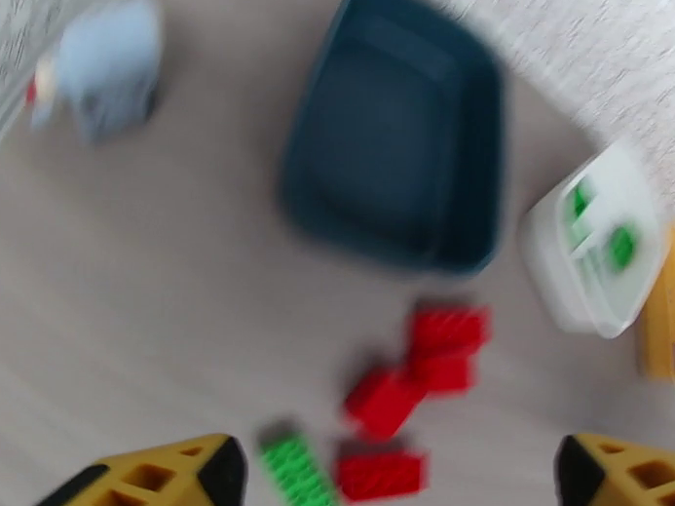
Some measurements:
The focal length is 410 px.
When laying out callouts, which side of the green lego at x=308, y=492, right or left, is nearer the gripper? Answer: right
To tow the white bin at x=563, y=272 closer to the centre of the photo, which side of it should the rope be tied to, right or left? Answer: left
